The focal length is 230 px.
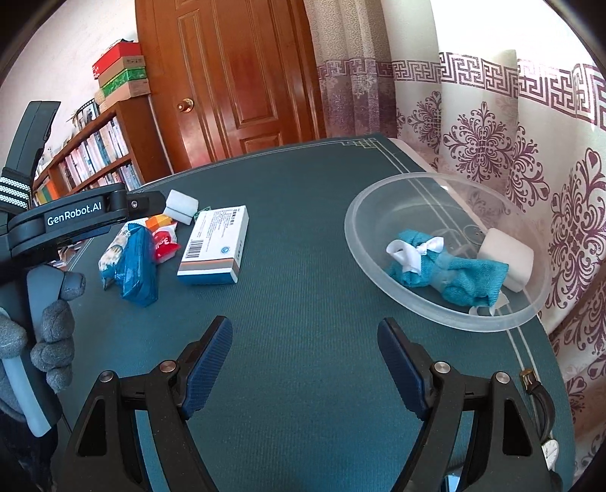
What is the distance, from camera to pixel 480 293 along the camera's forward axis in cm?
12.6

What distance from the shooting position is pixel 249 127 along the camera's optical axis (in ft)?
2.99

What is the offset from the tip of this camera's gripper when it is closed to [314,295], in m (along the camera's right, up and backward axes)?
(0.008, 0.003, -0.072)

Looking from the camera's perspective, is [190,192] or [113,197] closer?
[113,197]

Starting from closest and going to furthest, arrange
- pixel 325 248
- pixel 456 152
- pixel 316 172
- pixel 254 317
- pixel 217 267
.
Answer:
pixel 254 317 → pixel 217 267 → pixel 325 248 → pixel 456 152 → pixel 316 172

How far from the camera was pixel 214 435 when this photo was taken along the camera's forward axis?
0.12 meters

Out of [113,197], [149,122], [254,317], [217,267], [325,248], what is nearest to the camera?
[113,197]

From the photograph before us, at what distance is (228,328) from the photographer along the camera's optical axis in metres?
0.11

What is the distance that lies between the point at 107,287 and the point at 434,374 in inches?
15.46

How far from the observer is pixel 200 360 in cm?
7.6

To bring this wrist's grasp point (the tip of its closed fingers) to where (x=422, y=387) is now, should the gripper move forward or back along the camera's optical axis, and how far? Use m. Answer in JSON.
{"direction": "back", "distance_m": 0.067}

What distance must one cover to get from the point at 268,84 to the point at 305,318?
3.279 feet

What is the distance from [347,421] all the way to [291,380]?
1.95 inches

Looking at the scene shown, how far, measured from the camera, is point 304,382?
5.82 inches

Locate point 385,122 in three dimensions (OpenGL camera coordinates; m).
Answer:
(0.209, 0.345, -0.500)

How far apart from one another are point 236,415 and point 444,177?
34.4cm

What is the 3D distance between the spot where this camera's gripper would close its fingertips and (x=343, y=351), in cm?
5.3

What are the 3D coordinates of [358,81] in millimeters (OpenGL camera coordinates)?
(132, 426, -436)

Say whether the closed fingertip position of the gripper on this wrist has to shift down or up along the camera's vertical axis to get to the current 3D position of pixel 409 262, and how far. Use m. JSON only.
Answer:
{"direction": "up", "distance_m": 0.033}

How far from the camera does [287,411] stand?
133mm

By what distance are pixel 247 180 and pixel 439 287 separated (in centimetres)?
36.5

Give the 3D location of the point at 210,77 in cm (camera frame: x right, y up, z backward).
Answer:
(-41.1, 78.5, -73.4)

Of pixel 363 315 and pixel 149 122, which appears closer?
pixel 363 315

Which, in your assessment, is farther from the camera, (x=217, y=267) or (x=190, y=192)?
(x=190, y=192)

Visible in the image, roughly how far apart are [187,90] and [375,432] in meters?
1.23

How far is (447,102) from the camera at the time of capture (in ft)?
0.78

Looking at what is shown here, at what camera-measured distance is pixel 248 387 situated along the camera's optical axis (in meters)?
0.15
